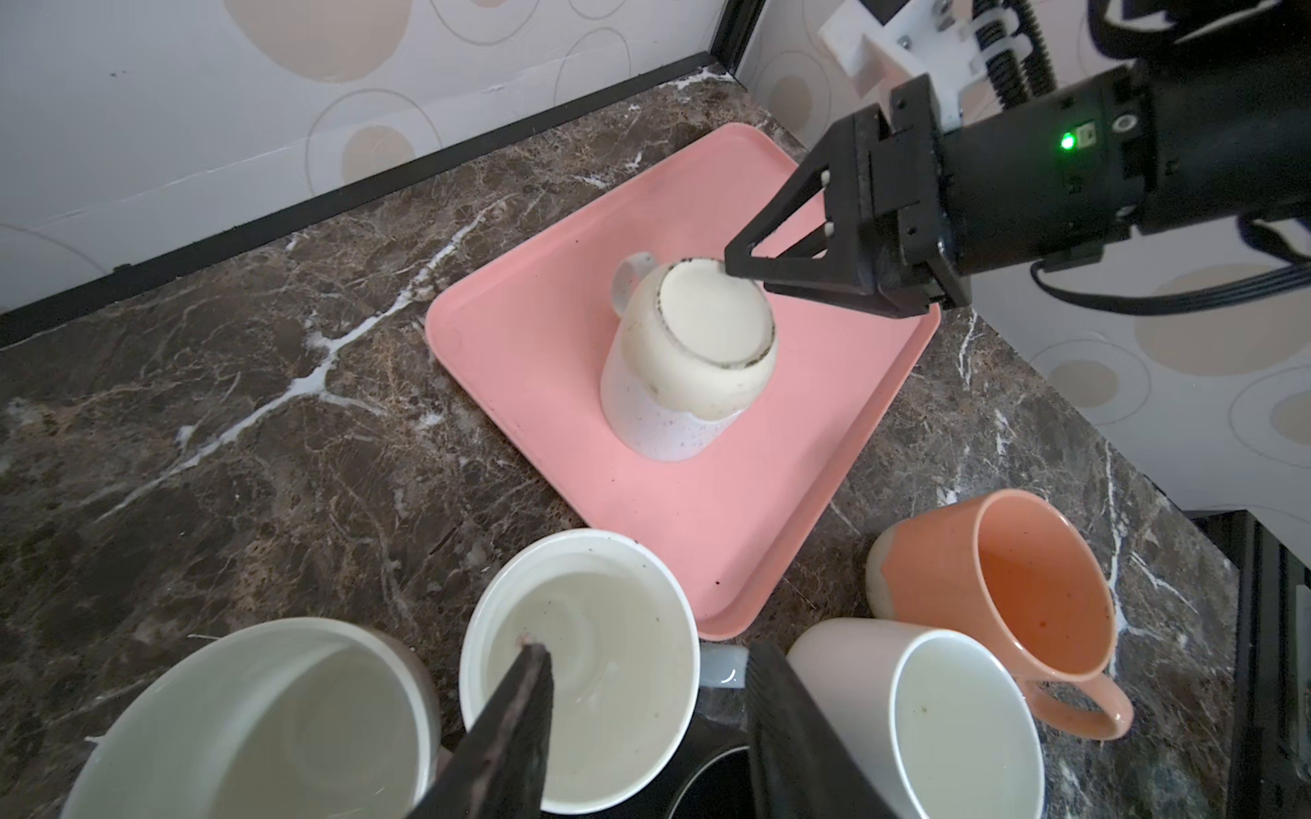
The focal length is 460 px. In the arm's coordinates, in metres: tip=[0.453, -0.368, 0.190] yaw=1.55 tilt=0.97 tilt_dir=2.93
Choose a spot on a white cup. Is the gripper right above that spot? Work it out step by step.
White cup: at (922, 703)
Where the gripper would land: (559, 670)
Error right in the image ~ 0.210 m
Error up in the image ~ -0.019 m
Image right, in the arm's axes = (cos(yaw), sin(yaw)) = (cos(1.55), sin(1.55)) = (0.021, 1.000)
Image up, in the arm's axes = (-sin(yaw), cos(yaw)) = (-1.000, 0.021)
Move = error right * image right + error up * image up = 0.210 * (0.021, 1.000) + (-0.019) * (-1.000, 0.021) = (0.023, 0.210) m
Target = tip + move = (0.453, -0.368) + (0.023, 0.210) = (0.476, -0.158) m
Distance to move = sqrt(0.023**2 + 0.210**2) = 0.211 m
Lined up (within 0.02 m)? 0.211 >= 0.02, so no
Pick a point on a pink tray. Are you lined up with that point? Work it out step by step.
Pink tray: at (726, 510)
Where the gripper would land: (559, 670)
Error right in the image ~ 0.100 m
Error up in the image ~ 0.085 m
Image right, in the arm's axes = (cos(yaw), sin(yaw)) = (cos(1.55), sin(1.55)) = (0.021, 1.000)
Image up, in the arm's axes = (-sin(yaw), cos(yaw)) = (-1.000, 0.021)
Move = error right * image right + error up * image up = 0.100 * (0.021, 1.000) + 0.085 * (-1.000, 0.021) = (-0.083, 0.102) m
Target = tip + move = (0.453, -0.368) + (-0.083, 0.102) = (0.370, -0.266) m
Distance to move = sqrt((-0.083)**2 + 0.102**2) = 0.132 m
Lined up (within 0.02 m)? 0.132 >= 0.02, so no
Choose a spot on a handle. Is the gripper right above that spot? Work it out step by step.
Handle: at (1103, 723)
Where the gripper would land: (559, 670)
Error right in the image ~ 0.270 m
Error up in the image ~ -0.025 m
Image right, in the arm's axes = (cos(yaw), sin(yaw)) = (cos(1.55), sin(1.55)) = (0.021, 1.000)
Image up, in the arm's axes = (-sin(yaw), cos(yaw)) = (-1.000, 0.021)
Move = error right * image right + error up * image up = 0.270 * (0.021, 1.000) + (-0.025) * (-1.000, 0.021) = (0.031, 0.269) m
Target = tip + move = (0.453, -0.368) + (0.031, 0.269) = (0.484, -0.099) m
Distance to move = sqrt(0.031**2 + 0.269**2) = 0.271 m
Lined up (within 0.02 m)? 0.271 >= 0.02, so no
